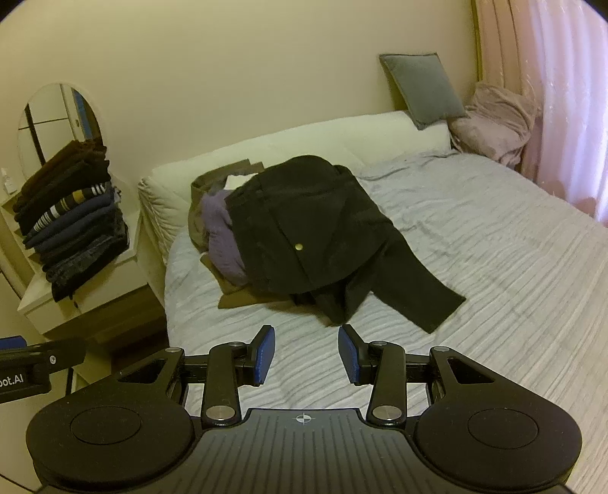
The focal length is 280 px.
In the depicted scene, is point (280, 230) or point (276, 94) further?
point (276, 94)

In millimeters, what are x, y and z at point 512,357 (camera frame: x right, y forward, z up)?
(430, 445, -194)

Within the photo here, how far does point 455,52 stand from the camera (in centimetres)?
120.1

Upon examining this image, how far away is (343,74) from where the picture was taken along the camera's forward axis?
108.2 centimetres

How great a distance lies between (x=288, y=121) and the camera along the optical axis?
3.607 feet

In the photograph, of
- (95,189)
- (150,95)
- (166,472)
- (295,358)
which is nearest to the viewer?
(166,472)

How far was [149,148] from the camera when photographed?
914 millimetres

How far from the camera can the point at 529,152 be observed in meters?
1.218

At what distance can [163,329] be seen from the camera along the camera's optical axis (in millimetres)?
1332

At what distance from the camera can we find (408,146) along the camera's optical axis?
1170mm

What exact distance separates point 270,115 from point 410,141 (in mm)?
644

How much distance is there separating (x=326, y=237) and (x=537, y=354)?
1.759 ft

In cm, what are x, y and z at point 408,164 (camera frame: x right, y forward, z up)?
(45.4, 112.7, 43.2)

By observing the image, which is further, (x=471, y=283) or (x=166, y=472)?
(x=471, y=283)

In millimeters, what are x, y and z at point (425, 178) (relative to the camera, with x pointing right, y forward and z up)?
(490, 1035, 343)

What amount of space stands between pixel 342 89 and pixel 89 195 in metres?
1.111

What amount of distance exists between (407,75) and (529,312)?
1.205 m

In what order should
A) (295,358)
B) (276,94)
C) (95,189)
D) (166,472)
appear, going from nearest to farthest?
1. (166,472)
2. (295,358)
3. (95,189)
4. (276,94)

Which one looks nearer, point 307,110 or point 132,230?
point 132,230

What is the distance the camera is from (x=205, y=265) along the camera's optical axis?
2.353 ft

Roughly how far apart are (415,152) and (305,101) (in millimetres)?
559

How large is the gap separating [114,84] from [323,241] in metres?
0.981

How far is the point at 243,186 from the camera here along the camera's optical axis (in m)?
0.709
